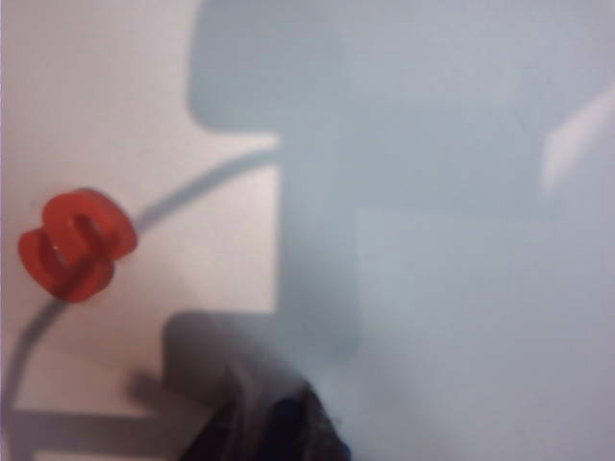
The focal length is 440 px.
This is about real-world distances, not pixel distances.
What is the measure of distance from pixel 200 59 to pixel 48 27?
0.103ft

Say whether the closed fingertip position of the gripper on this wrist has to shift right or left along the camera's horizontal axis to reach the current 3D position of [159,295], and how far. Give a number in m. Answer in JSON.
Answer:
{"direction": "left", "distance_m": 0.026}

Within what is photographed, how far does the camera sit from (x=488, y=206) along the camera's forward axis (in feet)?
0.294

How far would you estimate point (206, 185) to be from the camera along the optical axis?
0.304 ft

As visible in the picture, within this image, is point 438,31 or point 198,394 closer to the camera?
point 438,31

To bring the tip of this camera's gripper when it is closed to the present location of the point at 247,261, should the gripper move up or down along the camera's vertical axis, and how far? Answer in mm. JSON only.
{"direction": "up", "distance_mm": 30}

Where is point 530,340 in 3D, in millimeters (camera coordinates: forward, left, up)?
(96, -48, -24)

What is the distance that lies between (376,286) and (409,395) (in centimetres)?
2.8

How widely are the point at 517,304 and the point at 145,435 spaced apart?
0.093 metres

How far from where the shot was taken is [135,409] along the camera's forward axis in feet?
0.351

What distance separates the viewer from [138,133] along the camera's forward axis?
0.299 ft

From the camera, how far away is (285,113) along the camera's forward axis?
0.088 metres

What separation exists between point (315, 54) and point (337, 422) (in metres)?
0.082

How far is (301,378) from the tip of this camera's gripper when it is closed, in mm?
9

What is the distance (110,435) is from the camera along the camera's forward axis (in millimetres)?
109

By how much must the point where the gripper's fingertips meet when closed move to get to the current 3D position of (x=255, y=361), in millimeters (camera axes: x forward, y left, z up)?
(6, 5, 6)

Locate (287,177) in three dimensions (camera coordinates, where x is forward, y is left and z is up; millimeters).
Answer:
(91, 5, 11)

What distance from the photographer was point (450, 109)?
86 millimetres

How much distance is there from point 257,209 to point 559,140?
0.203ft

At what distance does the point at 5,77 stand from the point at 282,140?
59mm

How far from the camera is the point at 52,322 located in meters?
0.103

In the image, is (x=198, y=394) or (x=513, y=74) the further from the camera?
(x=198, y=394)

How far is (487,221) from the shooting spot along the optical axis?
9.0 cm

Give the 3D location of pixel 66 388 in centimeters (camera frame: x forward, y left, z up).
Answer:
(10.7, 6.0, -3.9)
